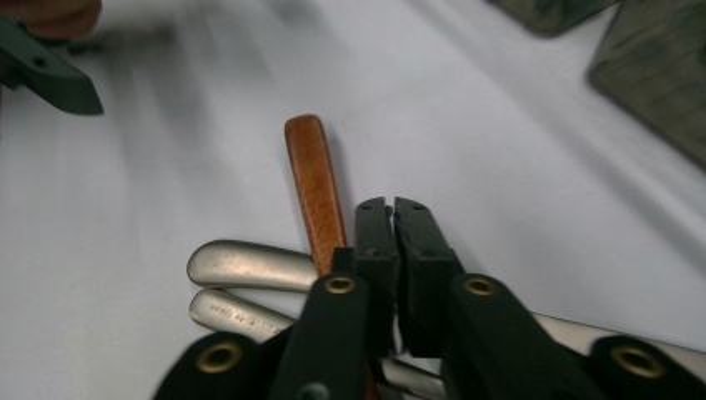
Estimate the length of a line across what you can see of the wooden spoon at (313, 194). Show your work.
Physical span ≈ 1.4 cm
Endpoints: (298, 198), (335, 189)
Apparent span = √((335 − 298)² + (198 − 189)²) = 38 px
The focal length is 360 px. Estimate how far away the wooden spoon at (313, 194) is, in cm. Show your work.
Distance = focal length × physical span ÷ apparent span = 360 × 1.4 ÷ 38 = 13.3 cm
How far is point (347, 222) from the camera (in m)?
0.13
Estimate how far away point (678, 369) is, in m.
0.05
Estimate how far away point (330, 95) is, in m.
0.17
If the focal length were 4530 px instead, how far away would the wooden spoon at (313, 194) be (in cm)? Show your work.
Distance = focal length × physical span ÷ apparent span = 4530 × 1.4 ÷ 38 = 166.9 cm
